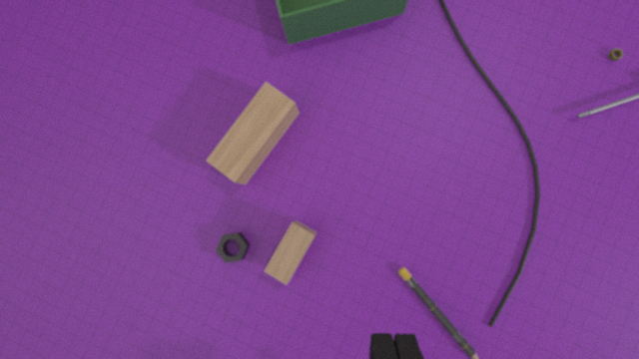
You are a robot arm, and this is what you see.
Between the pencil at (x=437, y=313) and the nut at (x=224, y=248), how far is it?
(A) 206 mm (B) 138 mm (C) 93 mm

(A) 206 mm

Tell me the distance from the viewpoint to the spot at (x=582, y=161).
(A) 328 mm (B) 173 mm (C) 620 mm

(A) 328 mm

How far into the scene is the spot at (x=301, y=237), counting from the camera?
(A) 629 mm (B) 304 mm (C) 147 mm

(B) 304 mm

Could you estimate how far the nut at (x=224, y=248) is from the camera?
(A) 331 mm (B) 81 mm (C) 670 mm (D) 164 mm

(A) 331 mm

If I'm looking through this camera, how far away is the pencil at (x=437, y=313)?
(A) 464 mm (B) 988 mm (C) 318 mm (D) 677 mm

(C) 318 mm

